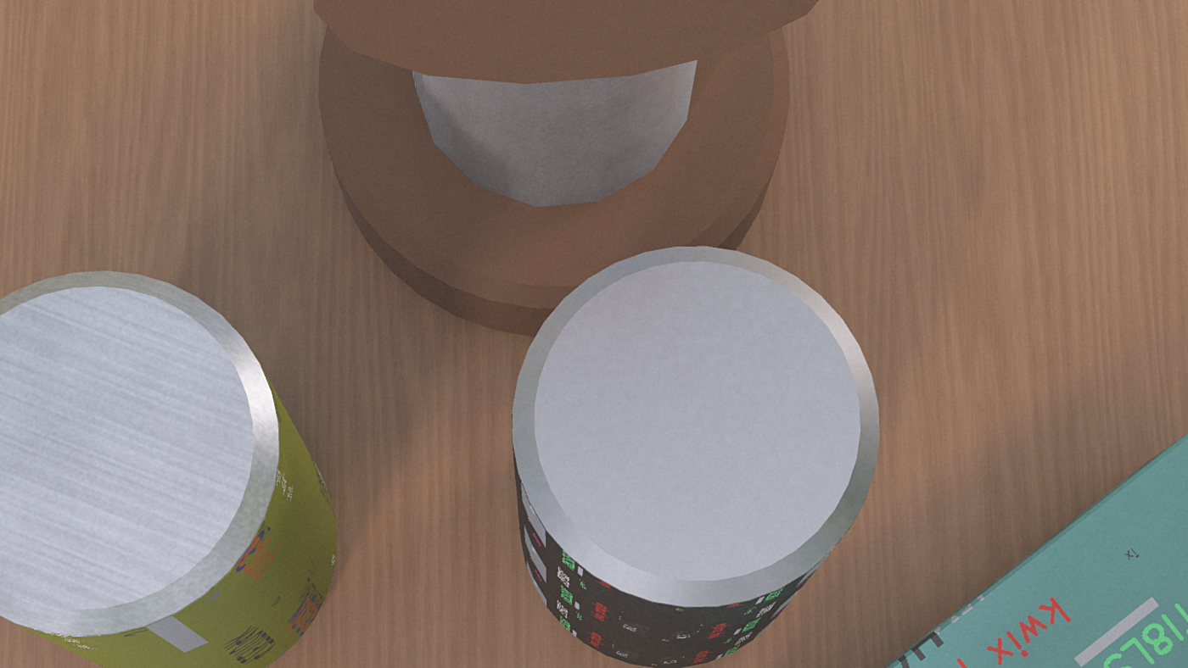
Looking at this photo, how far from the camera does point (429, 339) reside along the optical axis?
1.744ft

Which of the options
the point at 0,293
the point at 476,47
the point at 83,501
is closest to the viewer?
the point at 476,47

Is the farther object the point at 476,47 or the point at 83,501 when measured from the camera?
the point at 83,501

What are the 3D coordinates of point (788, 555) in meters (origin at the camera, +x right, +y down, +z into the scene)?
(0.034, 0.039, 0.398)

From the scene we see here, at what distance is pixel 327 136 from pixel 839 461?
16.3 centimetres

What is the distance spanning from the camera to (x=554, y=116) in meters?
0.446

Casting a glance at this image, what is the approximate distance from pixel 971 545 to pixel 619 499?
14.9cm

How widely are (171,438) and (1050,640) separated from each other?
0.617ft

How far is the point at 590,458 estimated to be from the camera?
402mm

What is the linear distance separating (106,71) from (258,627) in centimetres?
15.7

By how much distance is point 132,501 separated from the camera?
398mm

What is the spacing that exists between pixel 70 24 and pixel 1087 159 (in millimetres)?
247

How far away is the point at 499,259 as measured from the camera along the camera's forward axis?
19.70 inches

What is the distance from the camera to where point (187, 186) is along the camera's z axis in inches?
21.24

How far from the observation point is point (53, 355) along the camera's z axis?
15.92 inches

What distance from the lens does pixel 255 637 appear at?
46.8 cm

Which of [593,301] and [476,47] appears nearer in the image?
[476,47]

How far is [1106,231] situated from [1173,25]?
56mm

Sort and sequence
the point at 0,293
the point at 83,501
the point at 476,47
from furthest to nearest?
1. the point at 0,293
2. the point at 83,501
3. the point at 476,47

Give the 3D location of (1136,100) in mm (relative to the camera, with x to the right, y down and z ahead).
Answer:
(131, -56, 549)

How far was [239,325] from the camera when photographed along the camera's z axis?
53.2 cm

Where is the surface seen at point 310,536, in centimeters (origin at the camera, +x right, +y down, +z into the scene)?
(-5.8, 4.1, 46.2)

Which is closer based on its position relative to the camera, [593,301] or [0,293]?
[593,301]
